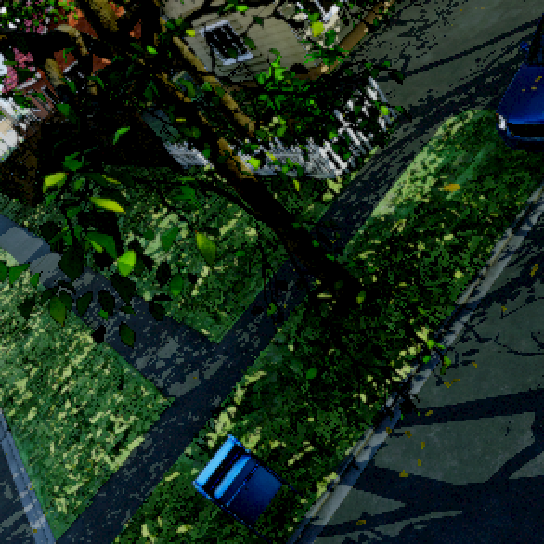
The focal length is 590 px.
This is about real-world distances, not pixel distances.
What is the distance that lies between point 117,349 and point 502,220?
8.35 metres

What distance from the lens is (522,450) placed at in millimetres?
6113

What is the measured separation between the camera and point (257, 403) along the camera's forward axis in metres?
9.11

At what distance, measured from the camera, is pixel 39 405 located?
44.7 feet

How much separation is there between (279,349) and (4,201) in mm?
29465

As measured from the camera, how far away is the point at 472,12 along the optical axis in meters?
13.7

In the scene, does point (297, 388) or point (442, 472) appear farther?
point (297, 388)

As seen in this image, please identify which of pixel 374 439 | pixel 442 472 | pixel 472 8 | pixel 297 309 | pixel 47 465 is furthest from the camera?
pixel 472 8

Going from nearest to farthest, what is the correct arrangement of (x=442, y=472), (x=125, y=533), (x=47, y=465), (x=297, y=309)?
(x=442, y=472), (x=125, y=533), (x=297, y=309), (x=47, y=465)

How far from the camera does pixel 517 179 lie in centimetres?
883

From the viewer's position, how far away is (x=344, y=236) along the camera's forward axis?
34.9 feet

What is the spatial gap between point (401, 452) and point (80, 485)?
617 centimetres

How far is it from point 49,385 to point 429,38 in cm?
1220

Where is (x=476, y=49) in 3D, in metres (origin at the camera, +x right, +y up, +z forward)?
(4.41, 4.80, 12.37)

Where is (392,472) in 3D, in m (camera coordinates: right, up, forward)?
(1.41, -2.29, 6.90)

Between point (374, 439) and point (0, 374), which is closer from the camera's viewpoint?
point (374, 439)

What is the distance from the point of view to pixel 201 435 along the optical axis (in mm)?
9425

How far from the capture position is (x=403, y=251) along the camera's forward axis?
935 cm

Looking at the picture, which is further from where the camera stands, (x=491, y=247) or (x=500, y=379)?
(x=491, y=247)

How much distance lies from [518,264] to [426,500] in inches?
132

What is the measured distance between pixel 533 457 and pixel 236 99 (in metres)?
16.4

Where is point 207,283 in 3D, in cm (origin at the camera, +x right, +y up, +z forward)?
(-133, -20, 1252)

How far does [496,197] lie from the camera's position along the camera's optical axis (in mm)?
8814
